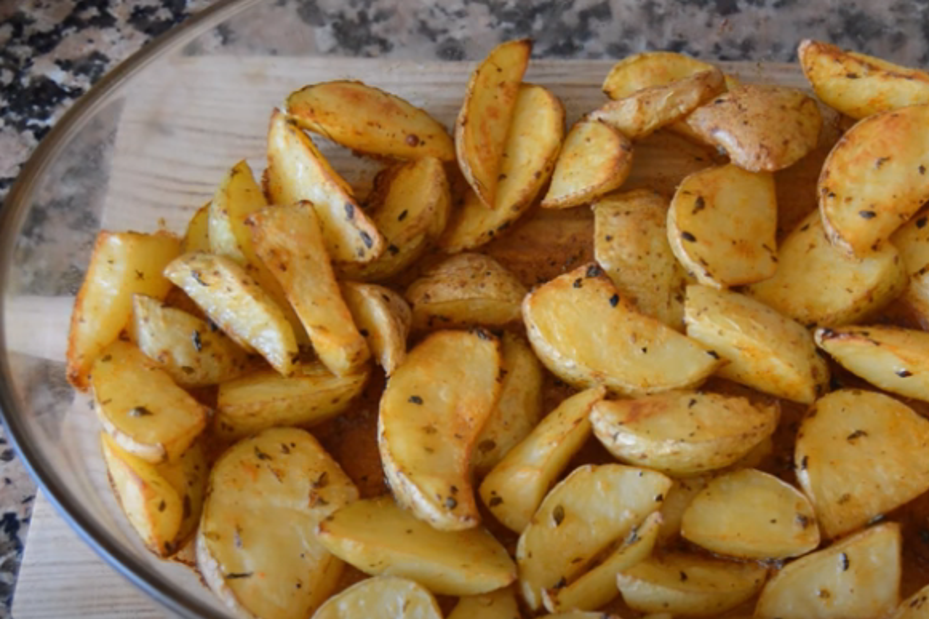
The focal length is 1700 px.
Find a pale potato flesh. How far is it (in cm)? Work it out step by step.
Pixel: (608, 338)
Edges: (523, 303), (704, 378)
Span in the image = sqrt((704 - 523)^2 + (378 - 303)^2) = 196 px
Physical span: about 5.8 cm
Distance from the camera = focal length * physical span / span in the image = 1700 * 5.8 / 196 = 50.3 cm
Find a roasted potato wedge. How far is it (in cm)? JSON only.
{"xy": [272, 530], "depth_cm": 47.9}
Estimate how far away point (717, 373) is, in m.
0.515
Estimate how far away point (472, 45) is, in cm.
61.1
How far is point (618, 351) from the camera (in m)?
0.504
